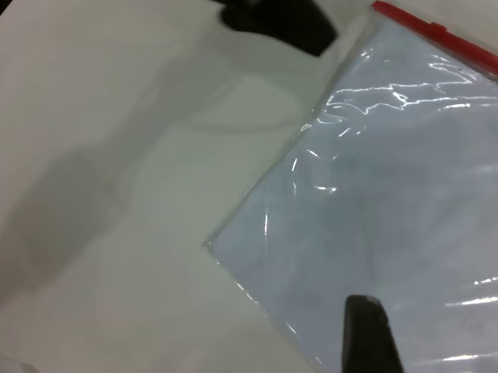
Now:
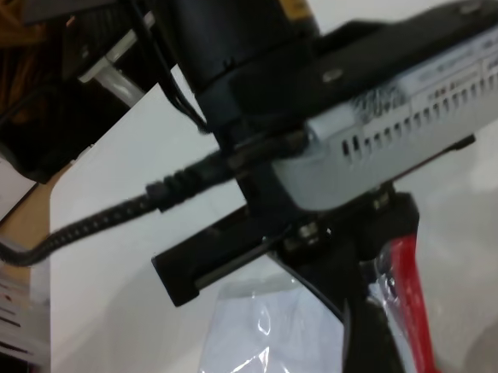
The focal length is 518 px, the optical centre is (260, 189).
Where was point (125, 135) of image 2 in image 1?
out of view
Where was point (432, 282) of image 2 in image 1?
[275, 108]
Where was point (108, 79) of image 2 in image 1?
out of view
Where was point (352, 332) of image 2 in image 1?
on the gripper
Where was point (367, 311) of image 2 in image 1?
on the gripper
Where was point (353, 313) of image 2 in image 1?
on the gripper
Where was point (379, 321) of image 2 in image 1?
on the gripper
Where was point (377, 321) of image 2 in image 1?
on the gripper
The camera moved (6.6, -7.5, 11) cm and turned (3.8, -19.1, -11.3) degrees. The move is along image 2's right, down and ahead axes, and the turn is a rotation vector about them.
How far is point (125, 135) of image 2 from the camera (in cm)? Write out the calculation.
In image 1: out of view, so can't triangulate
Depth by eye ≈ 66.0 cm
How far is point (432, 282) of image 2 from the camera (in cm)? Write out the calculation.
In image 1: (275, 108)
Lens distortion: small
Without the rotation = (275, 108) rotated by (-3.8, 19.1, 11.3) degrees = (468, 161)
Parallax in y = 161 - 282 = -121 px
Pixels from centre = 161 - 189 = -28 px
Depth = (focal length × move down - pixels from centre × move ahead) / parallax = (518 × (-7.5) - (-28) × 11) / (-121) = (-3885 - (-308)) / (-121) = -3577 / (-121) = 29.6 cm
